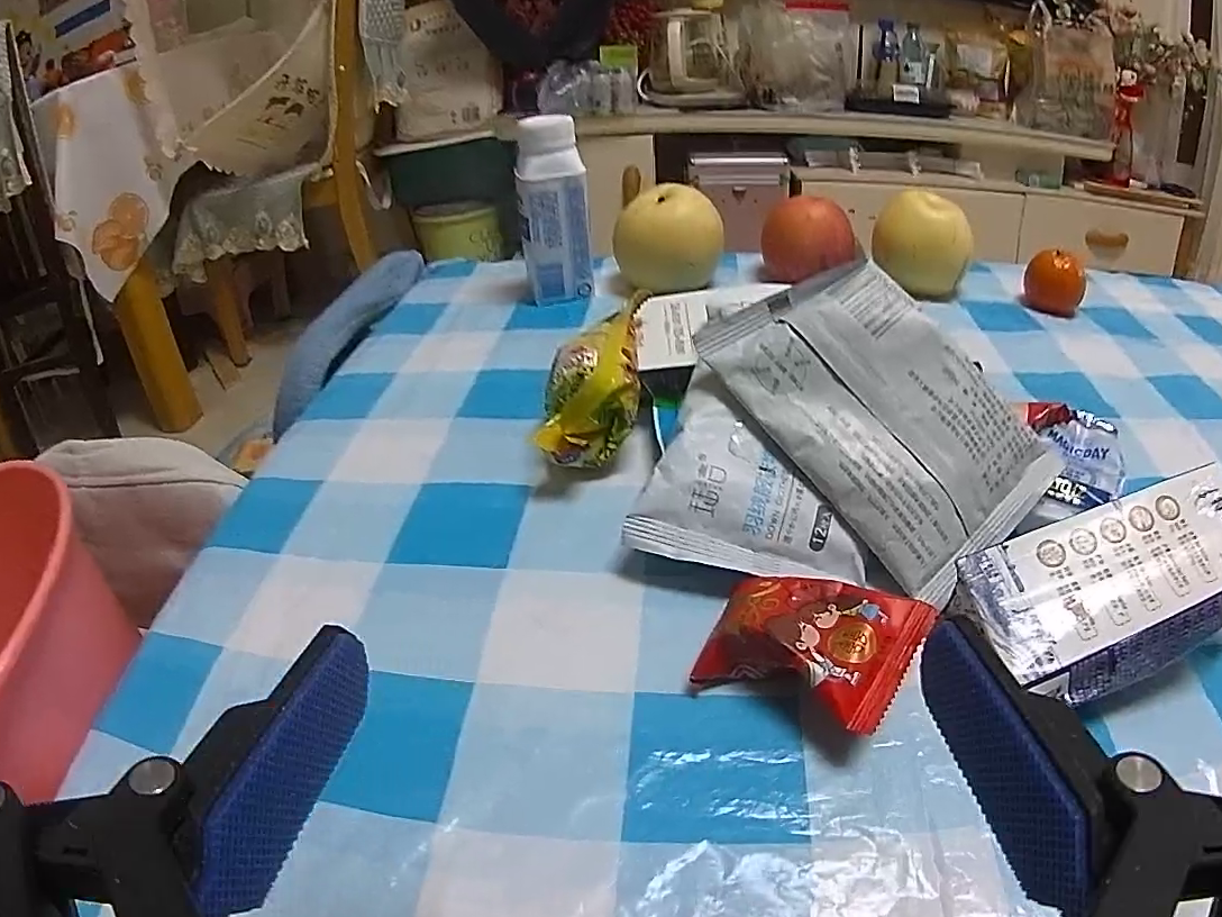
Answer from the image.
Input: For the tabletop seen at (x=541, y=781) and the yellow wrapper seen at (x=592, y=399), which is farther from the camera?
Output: the yellow wrapper
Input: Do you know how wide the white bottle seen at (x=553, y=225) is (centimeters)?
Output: 4.9 cm
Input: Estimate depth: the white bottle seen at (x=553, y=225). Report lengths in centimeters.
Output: 47.0 cm
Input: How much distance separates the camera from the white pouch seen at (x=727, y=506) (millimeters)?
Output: 262 mm
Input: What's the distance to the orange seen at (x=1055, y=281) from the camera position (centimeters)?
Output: 45.1 cm
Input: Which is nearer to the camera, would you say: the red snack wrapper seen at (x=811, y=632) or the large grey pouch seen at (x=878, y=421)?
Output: the red snack wrapper
